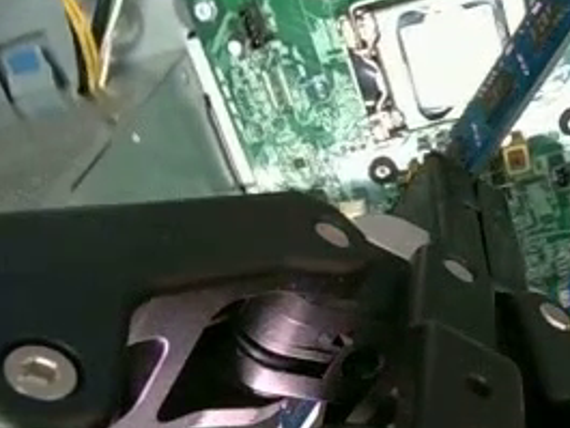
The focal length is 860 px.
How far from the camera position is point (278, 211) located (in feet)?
0.380

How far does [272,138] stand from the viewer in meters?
0.333

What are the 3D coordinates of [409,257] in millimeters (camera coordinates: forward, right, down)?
(132, 20, 7)

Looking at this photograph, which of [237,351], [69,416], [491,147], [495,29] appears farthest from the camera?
[495,29]

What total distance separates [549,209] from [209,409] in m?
0.249

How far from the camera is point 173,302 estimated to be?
0.096 metres

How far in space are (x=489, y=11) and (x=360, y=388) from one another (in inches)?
8.37

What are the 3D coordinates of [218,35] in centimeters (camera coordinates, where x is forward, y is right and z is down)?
(31.8, -2.3, -6.4)

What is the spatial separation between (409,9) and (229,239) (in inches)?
8.35

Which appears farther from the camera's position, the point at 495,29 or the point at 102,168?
the point at 495,29

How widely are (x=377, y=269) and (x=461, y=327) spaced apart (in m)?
0.020

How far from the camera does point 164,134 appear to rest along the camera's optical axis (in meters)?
0.290

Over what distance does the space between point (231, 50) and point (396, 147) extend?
0.232 ft

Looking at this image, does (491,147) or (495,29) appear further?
(495,29)

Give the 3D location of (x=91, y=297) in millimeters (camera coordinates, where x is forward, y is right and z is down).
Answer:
(87, -19, 8)

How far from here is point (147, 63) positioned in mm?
328

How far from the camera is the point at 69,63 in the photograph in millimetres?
343

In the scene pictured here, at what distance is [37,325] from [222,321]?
0.036m

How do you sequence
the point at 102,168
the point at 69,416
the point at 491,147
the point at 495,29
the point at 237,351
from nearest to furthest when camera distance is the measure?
the point at 69,416 < the point at 237,351 < the point at 491,147 < the point at 102,168 < the point at 495,29

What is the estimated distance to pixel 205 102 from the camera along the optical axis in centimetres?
33.8

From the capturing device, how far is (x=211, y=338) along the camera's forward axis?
0.375ft

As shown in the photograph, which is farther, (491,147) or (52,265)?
(491,147)

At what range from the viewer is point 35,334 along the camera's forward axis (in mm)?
80
